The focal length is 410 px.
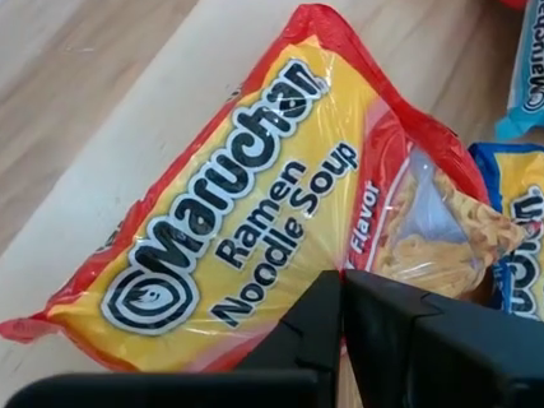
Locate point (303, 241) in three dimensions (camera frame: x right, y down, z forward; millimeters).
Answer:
(9, 10, 111)

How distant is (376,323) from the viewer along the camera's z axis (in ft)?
0.246

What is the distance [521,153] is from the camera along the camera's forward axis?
0.527 feet

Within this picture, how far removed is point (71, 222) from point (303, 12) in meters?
0.098

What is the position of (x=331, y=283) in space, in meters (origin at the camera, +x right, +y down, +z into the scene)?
(0.014, 0.018, 0.093)

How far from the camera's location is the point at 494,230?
5.01 inches

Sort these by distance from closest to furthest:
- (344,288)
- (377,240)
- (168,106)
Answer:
(344,288) → (377,240) → (168,106)

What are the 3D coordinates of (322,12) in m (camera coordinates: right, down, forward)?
(0.017, -0.062, 0.134)

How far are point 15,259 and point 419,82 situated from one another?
162 mm

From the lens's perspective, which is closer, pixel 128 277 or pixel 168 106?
pixel 128 277

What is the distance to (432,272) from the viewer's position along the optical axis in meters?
0.121

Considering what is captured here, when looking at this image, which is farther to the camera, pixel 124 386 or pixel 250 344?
pixel 250 344

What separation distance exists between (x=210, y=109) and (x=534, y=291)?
5.43 inches

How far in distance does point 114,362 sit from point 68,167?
0.064m

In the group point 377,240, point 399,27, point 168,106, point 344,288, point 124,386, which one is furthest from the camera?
point 399,27

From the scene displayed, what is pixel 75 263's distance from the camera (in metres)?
0.129

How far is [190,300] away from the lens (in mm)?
104

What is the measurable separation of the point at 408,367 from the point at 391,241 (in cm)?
6.4

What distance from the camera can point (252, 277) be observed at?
0.107m

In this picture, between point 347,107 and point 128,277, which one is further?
point 347,107

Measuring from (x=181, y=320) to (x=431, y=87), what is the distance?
141 mm

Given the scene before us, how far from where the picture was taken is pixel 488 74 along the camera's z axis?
7.30 inches

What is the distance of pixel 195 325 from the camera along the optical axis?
0.339ft
